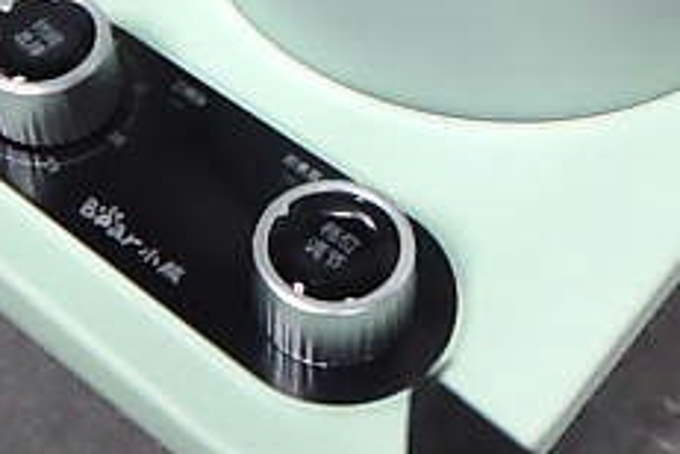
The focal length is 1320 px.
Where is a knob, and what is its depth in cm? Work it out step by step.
Position in the image: (334, 252)
Edge pixels: (334, 181), (334, 364)
Size in pixels = 364 - 181 = 183 px
Real size ~ 3.7 cm
Depth = focal length * real size / size in pixels = 1320 * 3.7 / 183 = 26.7 cm
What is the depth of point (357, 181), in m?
0.300
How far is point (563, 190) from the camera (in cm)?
29.5
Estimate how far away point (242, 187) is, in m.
0.300
